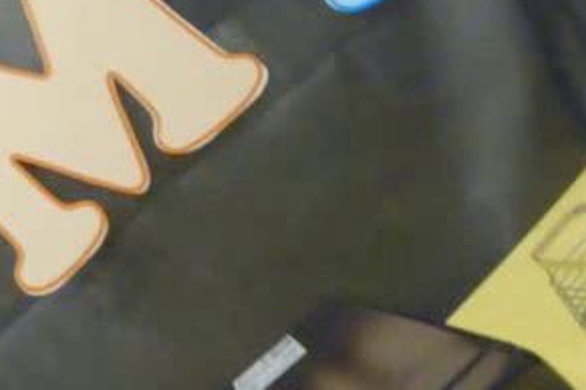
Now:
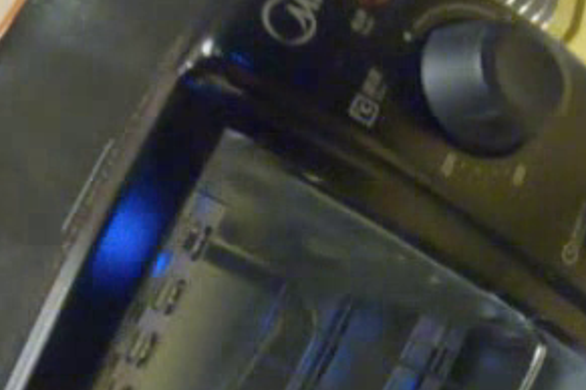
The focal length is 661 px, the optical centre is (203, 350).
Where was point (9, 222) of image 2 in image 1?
[151, 305]
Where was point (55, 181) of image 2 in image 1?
[206, 284]
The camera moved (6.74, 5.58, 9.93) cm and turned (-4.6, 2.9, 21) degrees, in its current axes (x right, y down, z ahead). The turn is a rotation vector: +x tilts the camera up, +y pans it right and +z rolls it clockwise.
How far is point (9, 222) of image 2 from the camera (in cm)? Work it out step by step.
Same point in image 1: (151, 305)
Lens distortion: too large to triangulate
Depth ≈ 58.2 cm
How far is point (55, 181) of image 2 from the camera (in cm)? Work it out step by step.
Same point in image 1: (206, 284)
Lens distortion: too large to triangulate
Depth ≈ 58.4 cm
